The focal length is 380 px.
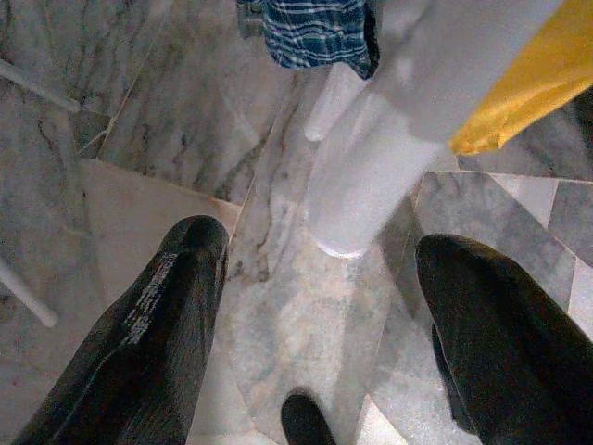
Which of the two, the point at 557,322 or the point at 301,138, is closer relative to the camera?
the point at 557,322

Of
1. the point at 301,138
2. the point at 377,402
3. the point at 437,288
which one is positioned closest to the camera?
the point at 437,288

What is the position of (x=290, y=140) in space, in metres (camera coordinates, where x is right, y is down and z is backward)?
(-0.016, -0.161, -0.729)

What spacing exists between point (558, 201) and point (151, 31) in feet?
2.887

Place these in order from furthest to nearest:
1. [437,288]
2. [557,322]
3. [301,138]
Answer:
[301,138] > [437,288] > [557,322]

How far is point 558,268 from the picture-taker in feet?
2.157

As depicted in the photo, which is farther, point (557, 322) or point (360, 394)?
point (360, 394)

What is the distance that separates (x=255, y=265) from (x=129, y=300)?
0.615 metres

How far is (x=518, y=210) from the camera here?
681mm

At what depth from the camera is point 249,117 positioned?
29.14 inches

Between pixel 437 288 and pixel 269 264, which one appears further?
pixel 269 264

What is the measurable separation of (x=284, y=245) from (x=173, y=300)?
2.021 feet

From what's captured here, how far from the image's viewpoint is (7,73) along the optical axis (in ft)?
1.892

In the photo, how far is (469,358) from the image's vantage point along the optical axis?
0.077 metres

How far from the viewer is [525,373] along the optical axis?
6.0 centimetres

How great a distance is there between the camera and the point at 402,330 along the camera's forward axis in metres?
0.639

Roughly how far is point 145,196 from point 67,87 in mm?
303

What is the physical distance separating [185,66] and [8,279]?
50.1cm

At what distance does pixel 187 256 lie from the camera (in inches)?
2.93

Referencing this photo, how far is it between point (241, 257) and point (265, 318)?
11.7 centimetres

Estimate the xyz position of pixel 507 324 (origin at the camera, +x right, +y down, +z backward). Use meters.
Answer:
(0.036, 0.018, -0.064)

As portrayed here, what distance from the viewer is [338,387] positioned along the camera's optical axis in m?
0.624

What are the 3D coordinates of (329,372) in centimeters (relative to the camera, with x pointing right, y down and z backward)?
(5.2, 25.1, -63.0)
